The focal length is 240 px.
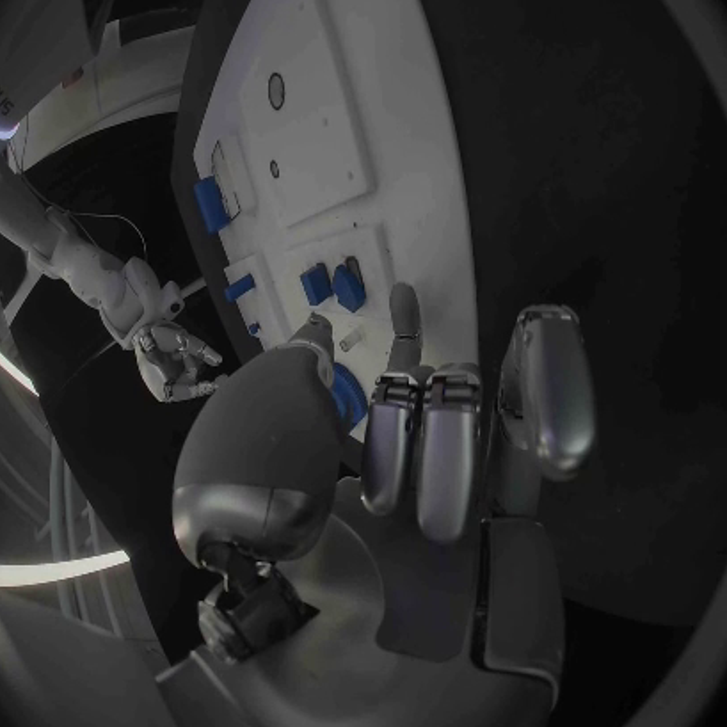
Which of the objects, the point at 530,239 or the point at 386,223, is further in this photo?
the point at 386,223

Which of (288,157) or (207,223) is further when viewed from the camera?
(207,223)

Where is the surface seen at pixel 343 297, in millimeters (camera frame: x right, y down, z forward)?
(-14, -36, 164)

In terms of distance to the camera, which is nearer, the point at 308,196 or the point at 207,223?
the point at 308,196

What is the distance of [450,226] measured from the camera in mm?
110

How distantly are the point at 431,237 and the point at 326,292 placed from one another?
0.300ft

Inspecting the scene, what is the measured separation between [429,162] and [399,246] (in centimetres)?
4.4

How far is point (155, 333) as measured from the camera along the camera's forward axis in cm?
29.2

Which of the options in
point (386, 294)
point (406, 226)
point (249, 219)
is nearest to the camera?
point (406, 226)

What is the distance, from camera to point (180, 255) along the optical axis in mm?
1205

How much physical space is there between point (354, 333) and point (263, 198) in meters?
0.14

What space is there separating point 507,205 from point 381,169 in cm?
6.9

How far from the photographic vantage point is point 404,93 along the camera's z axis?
87 mm

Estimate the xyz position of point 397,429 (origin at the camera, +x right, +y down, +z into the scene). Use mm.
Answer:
(11, 18, 81)

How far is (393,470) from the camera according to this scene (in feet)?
0.26

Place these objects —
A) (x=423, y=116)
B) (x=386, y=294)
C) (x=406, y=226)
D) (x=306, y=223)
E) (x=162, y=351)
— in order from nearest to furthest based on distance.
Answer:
1. (x=423, y=116)
2. (x=406, y=226)
3. (x=386, y=294)
4. (x=306, y=223)
5. (x=162, y=351)

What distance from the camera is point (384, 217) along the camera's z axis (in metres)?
0.13

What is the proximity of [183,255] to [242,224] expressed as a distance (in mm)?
1437

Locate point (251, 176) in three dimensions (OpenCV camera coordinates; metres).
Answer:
(-0.115, -0.153, 0.203)

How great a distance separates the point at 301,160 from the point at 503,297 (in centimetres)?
14.6

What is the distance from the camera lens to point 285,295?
10.52 inches

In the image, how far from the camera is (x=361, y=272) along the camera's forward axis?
0.508ft

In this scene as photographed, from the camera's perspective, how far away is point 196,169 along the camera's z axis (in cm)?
31.2
